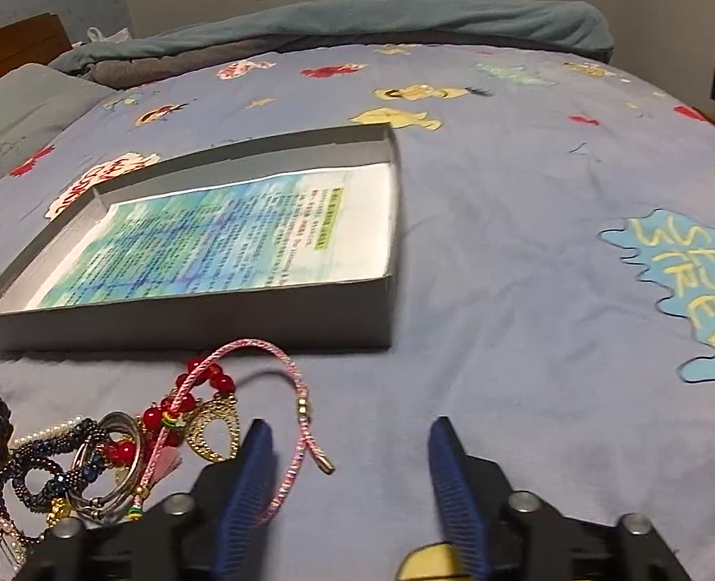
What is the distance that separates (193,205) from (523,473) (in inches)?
11.75

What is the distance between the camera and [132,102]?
766 millimetres

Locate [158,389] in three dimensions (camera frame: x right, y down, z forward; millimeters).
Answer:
(-91, 43, 158)

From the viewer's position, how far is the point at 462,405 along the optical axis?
5.29 inches

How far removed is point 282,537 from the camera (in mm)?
103

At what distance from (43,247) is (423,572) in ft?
1.188

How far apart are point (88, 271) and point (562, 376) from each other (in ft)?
1.041

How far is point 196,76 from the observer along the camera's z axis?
0.869 meters

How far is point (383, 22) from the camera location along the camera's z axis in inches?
36.87

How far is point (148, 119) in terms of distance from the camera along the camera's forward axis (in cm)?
61.8

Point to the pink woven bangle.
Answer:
[289, 426]

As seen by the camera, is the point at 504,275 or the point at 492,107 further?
the point at 492,107

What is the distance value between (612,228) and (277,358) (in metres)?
0.221

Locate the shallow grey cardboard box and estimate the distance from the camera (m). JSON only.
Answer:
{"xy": [199, 330], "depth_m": 0.162}

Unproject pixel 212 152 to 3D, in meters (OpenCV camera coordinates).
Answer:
(-0.122, -0.120, 0.304)

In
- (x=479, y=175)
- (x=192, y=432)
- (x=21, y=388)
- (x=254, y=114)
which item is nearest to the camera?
(x=192, y=432)

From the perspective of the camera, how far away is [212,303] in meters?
0.150

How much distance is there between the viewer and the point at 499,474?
8.7 centimetres

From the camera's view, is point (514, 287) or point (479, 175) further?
point (479, 175)
